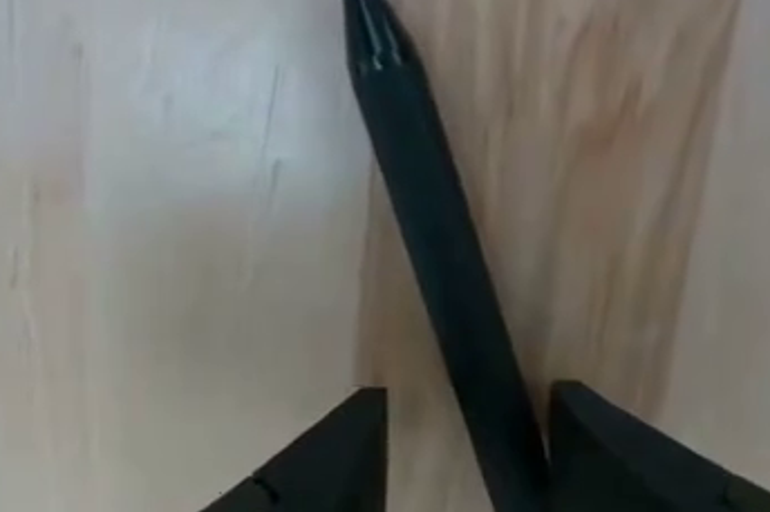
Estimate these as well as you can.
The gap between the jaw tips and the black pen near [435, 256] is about 2.9 centimeters.
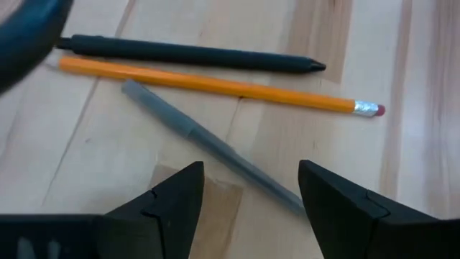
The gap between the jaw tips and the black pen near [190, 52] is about 7.1 centimeters.
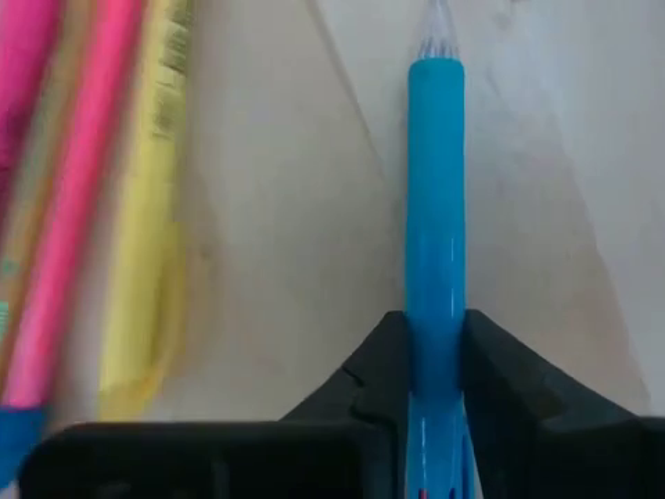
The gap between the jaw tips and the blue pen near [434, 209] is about 3.0 centimeters.
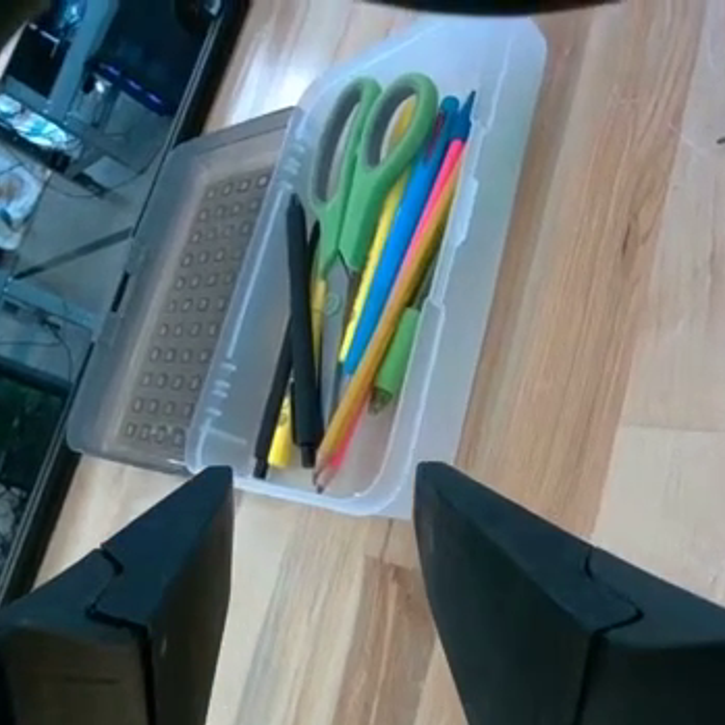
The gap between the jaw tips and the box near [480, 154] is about 17.2 centimeters.
